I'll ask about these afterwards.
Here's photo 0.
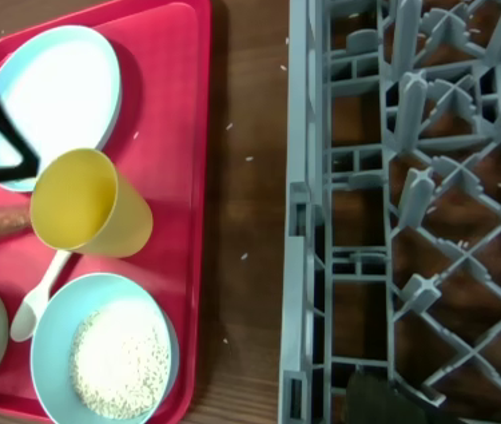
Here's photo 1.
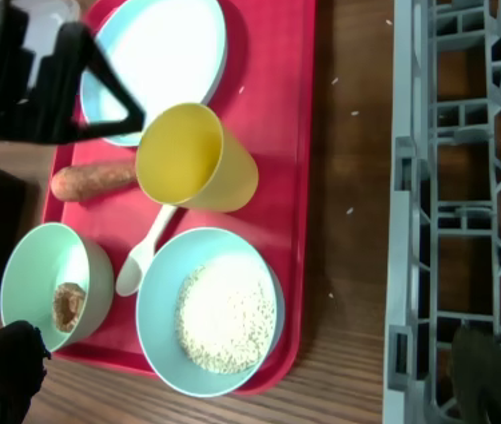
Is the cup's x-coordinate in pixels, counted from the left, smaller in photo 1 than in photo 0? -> no
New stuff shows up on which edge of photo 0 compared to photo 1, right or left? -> right
